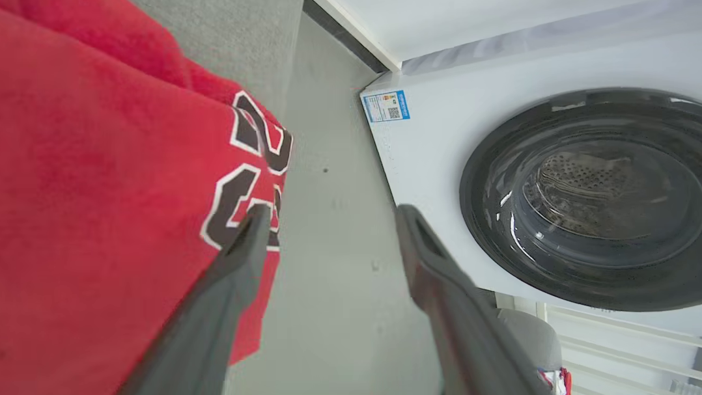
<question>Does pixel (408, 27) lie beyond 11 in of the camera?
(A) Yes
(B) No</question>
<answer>A</answer>
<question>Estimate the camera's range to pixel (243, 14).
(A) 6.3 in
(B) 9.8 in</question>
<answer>A</answer>
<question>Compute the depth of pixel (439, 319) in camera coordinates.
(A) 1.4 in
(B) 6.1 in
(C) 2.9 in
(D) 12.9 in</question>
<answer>C</answer>
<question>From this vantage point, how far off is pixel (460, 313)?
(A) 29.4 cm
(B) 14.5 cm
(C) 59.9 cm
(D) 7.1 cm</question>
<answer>D</answer>
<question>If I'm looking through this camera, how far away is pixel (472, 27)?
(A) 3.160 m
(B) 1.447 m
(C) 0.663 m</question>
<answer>C</answer>
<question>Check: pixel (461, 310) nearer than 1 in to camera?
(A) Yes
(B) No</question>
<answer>B</answer>
